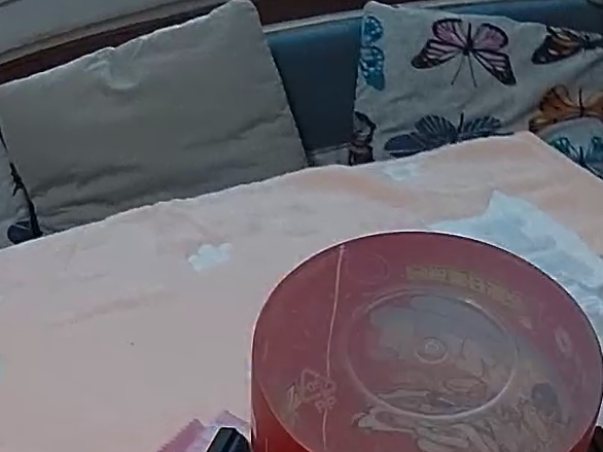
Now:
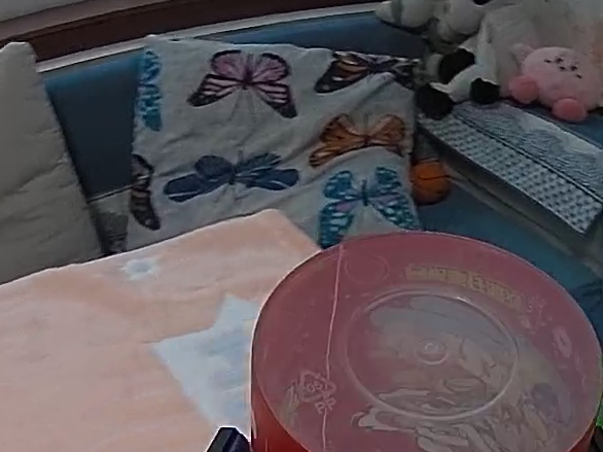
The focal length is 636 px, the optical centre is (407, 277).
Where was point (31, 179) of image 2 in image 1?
[253, 126]
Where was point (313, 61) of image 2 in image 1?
[529, 33]
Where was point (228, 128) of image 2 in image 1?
[451, 91]
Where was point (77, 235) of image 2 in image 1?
hidden
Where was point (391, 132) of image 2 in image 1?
out of view
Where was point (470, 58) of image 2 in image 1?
out of view
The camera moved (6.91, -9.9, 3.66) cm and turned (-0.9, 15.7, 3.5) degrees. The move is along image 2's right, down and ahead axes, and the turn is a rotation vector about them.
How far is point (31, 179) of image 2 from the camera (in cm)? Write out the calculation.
Match in image 1: (253, 126)
Lens distortion: too large to triangulate
Depth by eye ≈ 101.8 cm
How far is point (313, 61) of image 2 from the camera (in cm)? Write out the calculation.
Match in image 1: (529, 33)
Lens distortion: too large to triangulate
Depth by eye ≈ 124.3 cm
